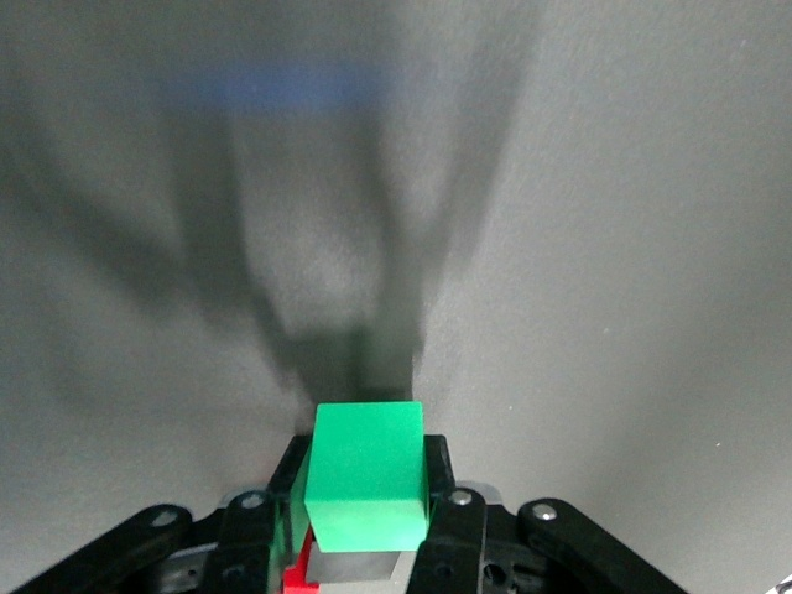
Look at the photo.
The distance from the camera to the green cube near (366, 495) is 13 cm.
The true width of the green cube near (366, 495) is 3 cm.
